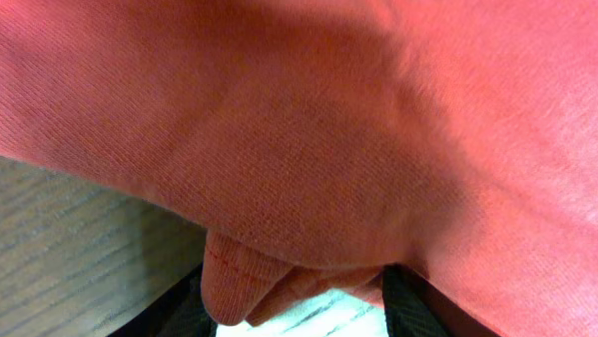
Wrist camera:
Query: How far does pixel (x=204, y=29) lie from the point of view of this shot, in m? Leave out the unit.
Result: 0.072
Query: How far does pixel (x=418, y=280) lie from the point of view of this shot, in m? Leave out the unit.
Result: 0.078
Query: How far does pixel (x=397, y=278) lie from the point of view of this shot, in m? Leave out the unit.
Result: 0.083
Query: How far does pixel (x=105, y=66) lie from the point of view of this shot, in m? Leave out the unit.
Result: 0.068
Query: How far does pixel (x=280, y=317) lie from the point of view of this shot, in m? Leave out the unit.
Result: 0.101
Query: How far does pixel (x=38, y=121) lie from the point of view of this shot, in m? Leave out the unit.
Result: 0.066
